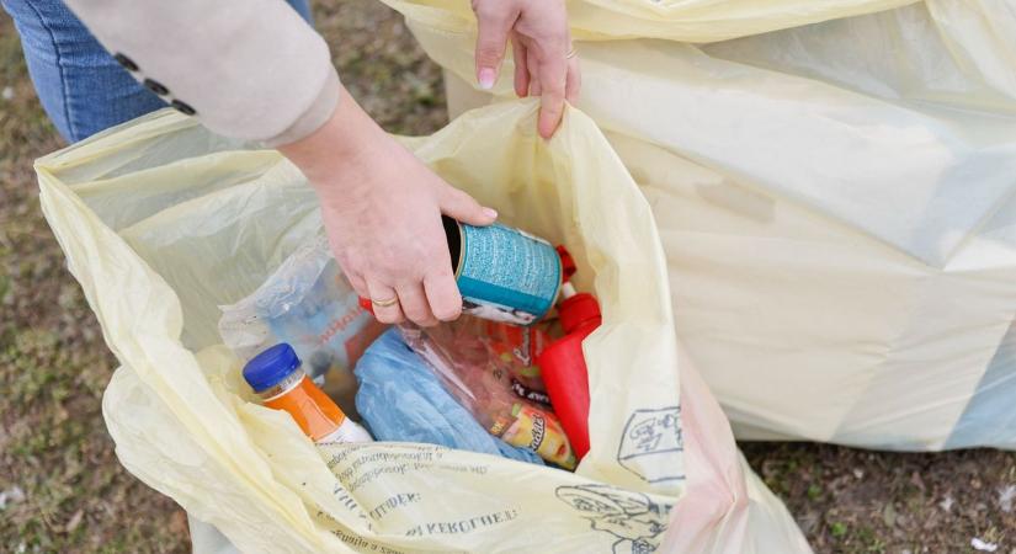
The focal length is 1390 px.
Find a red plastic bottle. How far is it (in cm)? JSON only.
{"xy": [572, 366], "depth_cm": 112.5}
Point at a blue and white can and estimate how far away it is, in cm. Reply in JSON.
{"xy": [504, 272], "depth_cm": 108.7}
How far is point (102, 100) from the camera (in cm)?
119.6
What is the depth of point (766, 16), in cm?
108.7
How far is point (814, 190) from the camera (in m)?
1.11
